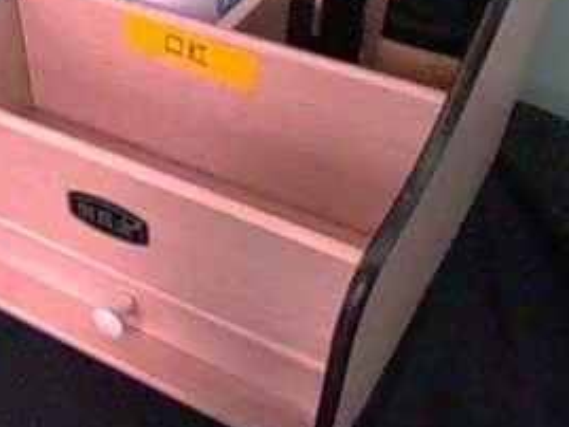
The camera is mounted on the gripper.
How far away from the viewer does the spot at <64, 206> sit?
26.5 centimeters.

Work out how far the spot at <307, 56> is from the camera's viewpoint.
26.1 centimeters.

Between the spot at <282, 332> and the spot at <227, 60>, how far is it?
9.0 centimeters.

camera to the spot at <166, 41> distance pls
27.9 centimeters.

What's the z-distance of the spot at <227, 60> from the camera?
27.3 centimeters.

